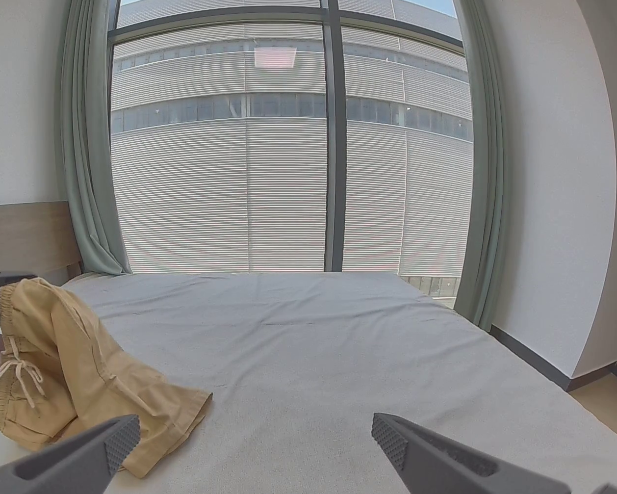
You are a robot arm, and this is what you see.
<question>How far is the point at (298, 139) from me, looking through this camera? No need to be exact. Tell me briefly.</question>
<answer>Along the camera's viewing axis, the point at (298, 139) is 1.54 metres out.</answer>
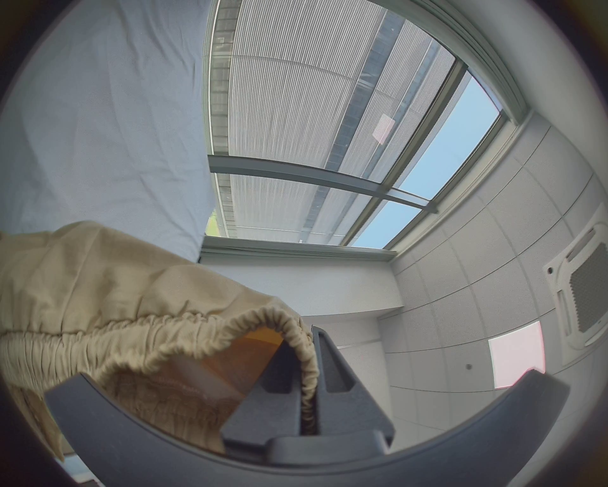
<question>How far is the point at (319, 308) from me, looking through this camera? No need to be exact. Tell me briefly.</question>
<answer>Along the camera's viewing axis, the point at (319, 308) is 1.95 metres out.</answer>
